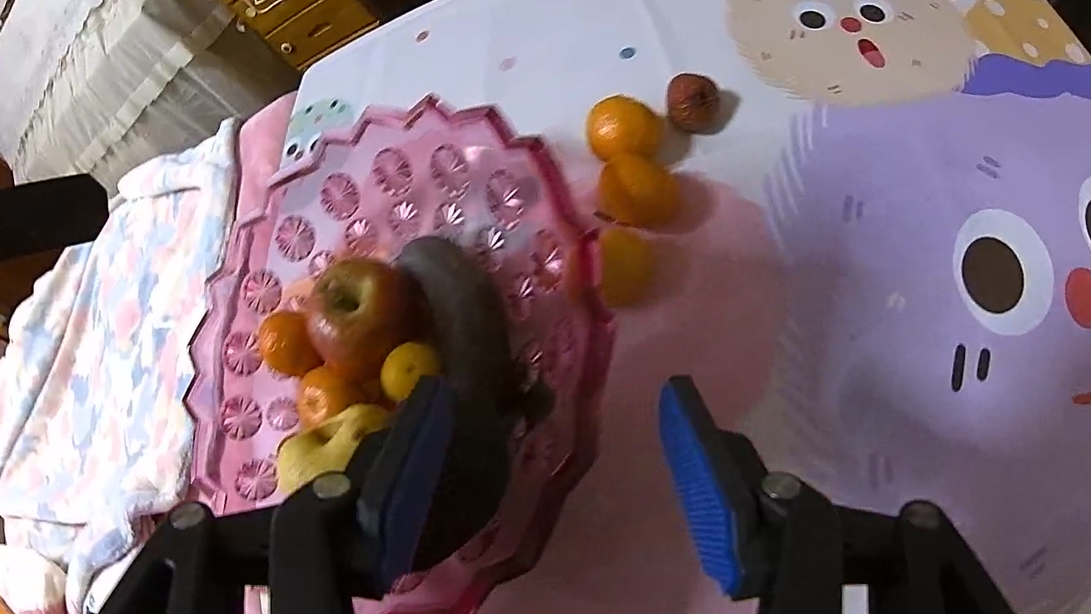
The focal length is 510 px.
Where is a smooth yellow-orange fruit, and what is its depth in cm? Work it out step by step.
Location: (619, 126)
Opposite edges: (586, 130), (663, 122)
Span in pixels = √((663 − 586)² + (130 − 122)²) = 77 px
Actual span ≈ 4.1 cm
Distance from the camera = focal length × actual span ÷ span in pixels = 510 × 4.1 ÷ 77 = 27.2 cm
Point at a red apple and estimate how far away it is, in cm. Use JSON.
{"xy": [365, 303], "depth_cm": 24.6}
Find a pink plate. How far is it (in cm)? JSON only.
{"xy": [429, 167], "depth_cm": 28.1}
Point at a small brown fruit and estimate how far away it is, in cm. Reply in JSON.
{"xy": [693, 96], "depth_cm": 25.9}
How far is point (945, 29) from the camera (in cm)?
24.0
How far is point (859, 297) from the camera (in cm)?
21.2
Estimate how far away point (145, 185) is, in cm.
78.7
